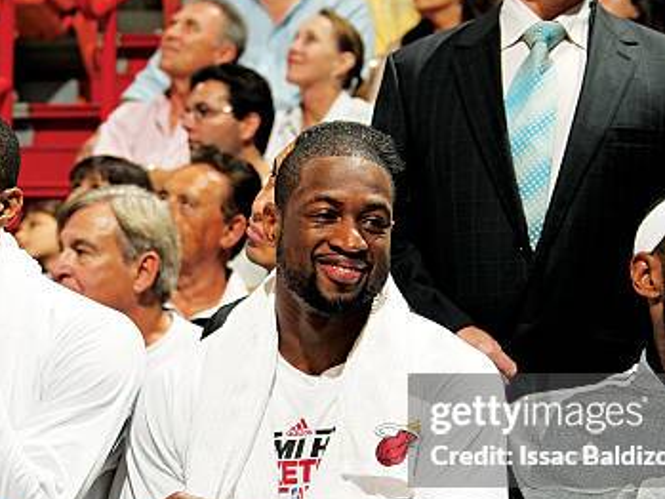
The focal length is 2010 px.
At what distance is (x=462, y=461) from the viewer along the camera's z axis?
13.5 feet

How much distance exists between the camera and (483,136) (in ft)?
15.5

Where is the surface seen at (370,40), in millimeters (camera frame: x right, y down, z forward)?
(158, -869, 8388)

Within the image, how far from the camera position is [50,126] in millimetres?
8789

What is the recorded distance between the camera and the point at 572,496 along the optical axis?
420 cm

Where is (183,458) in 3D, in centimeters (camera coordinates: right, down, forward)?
(-32, 44, 424)

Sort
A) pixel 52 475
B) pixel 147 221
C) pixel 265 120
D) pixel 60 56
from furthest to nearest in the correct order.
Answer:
pixel 60 56
pixel 265 120
pixel 147 221
pixel 52 475

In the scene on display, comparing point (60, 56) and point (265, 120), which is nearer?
point (265, 120)

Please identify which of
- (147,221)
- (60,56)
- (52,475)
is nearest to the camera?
(52,475)

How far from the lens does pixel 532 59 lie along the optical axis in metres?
4.80

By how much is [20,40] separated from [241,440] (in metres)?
5.20

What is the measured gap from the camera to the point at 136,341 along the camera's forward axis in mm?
4408

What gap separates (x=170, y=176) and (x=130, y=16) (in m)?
3.10

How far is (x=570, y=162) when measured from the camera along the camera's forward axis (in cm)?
467

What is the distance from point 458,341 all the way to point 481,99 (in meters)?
0.74

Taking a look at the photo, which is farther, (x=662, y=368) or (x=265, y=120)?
(x=265, y=120)

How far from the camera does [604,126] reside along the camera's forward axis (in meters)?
4.69

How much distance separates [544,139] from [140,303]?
1.52 meters

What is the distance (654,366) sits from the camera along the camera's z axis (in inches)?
173

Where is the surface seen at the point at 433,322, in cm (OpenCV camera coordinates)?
(22, 16, 436)

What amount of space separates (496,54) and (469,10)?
3085mm

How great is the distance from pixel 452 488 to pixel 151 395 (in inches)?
28.0
